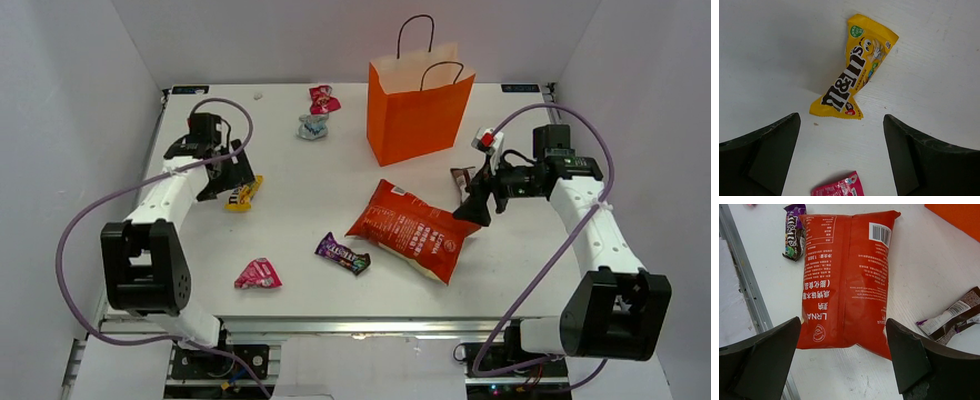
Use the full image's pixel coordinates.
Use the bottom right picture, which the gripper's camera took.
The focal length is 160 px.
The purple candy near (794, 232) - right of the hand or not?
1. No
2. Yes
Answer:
1. No
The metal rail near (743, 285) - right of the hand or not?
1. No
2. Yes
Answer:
1. No
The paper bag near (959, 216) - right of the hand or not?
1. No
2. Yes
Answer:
2. Yes
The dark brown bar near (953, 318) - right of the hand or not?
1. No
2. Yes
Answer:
2. Yes
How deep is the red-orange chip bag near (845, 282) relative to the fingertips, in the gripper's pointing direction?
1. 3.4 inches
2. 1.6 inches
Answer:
1. 3.4 inches
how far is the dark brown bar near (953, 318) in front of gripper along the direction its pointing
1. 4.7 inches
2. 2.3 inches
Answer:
2. 2.3 inches
